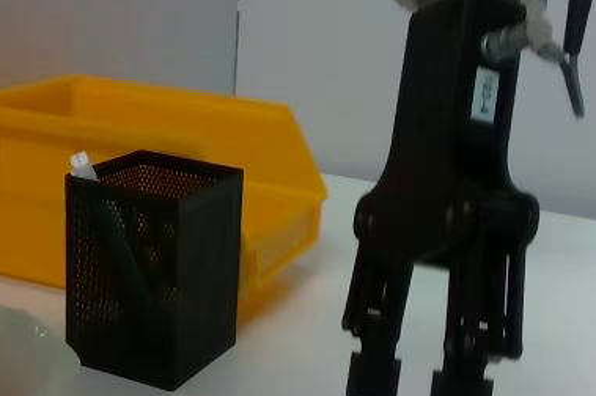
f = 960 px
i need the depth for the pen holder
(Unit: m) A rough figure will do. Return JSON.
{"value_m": 0.50}
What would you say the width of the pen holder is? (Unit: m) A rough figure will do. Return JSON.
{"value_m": 0.10}
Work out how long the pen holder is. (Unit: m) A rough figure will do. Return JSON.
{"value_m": 0.14}
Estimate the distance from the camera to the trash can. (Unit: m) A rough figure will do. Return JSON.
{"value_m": 0.58}
